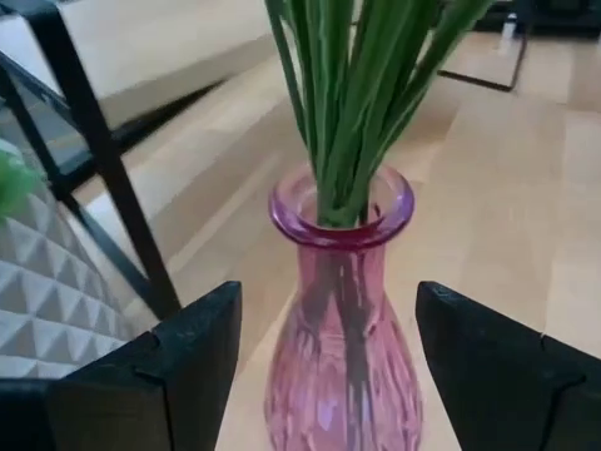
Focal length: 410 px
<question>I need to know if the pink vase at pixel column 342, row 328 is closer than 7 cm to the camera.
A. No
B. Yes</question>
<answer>A.</answer>
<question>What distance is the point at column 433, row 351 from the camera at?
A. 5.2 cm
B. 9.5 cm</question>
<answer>B.</answer>
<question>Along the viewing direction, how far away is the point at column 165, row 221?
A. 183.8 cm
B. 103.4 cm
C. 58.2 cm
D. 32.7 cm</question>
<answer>D.</answer>
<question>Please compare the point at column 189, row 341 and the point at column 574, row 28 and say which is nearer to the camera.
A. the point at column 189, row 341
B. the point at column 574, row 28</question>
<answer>A.</answer>
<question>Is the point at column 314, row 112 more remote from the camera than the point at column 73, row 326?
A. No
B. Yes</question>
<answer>A.</answer>
